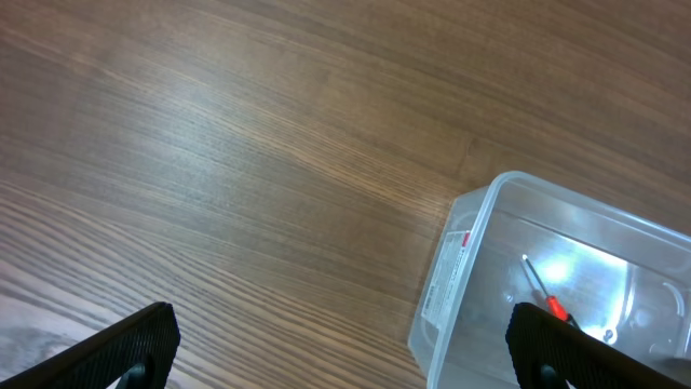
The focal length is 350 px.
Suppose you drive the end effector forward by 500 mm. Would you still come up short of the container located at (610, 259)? No.
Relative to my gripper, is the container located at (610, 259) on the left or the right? Going by the photo, right.
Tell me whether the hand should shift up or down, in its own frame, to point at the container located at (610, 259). It's down.
